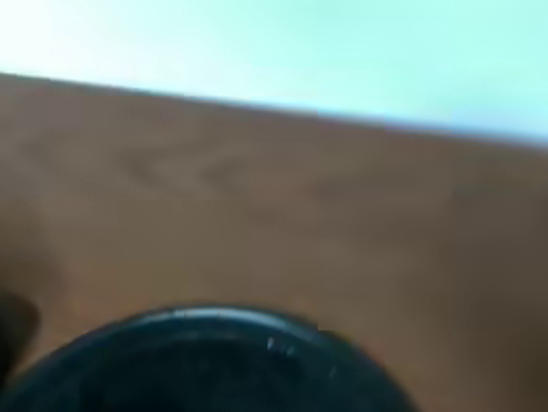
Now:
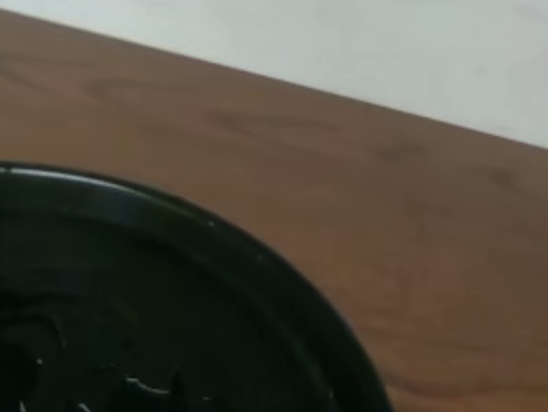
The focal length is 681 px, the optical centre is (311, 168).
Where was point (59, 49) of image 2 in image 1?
[178, 133]
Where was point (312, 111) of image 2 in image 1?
[392, 161]
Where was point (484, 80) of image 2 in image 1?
[545, 107]
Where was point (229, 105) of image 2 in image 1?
[321, 173]
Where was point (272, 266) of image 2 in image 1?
[367, 372]
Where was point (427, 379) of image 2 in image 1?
out of view
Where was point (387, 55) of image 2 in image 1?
[454, 97]
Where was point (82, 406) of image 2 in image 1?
out of view
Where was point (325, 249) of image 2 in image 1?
[407, 333]
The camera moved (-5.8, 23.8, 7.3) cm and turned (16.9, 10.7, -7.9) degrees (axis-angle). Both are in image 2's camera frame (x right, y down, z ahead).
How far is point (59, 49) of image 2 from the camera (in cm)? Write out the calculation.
In image 1: (178, 133)
Lens distortion: small
Corrected for the turn = (178, 133) rotated by (-16.9, -10.7, 7.9) degrees = (26, 312)
Disparity in y = 312 - 49 = 263 px
Pixels from centre = 312 - 168 = 144 px
Depth = (focal length · move down - pixels from centre · move ahead) / disparity = (681 · 23.8 - 144 · 7.3) / 263 = (16207.8 - 1051.2) / 263 = 15156.6 / 263 = 57.6 cm
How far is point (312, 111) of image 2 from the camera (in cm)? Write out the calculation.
In image 1: (392, 161)
Lens distortion: small
Corrected for the turn = (392, 161) rotated by (-16.9, -10.7, 7.9) degrees = (250, 370)
Disparity in y = 370 - 111 = 259 px
Pixels from centre = 370 - 168 = 202 px
Depth = (focal length · move down - pixels from centre · move ahead) / disparity = (681 · 23.8 - 202 · 7.3) / 259 = (16207.8 - 1474.6) / 259 = 14733.2 / 259 = 56.9 cm
